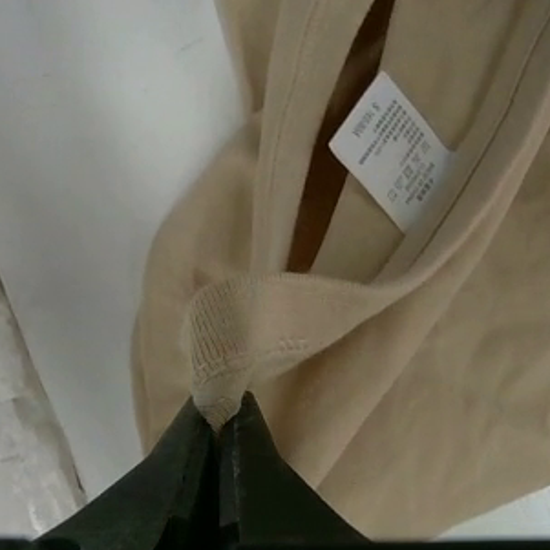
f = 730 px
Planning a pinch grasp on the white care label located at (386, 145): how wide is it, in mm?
32
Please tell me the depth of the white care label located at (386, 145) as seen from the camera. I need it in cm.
19.7
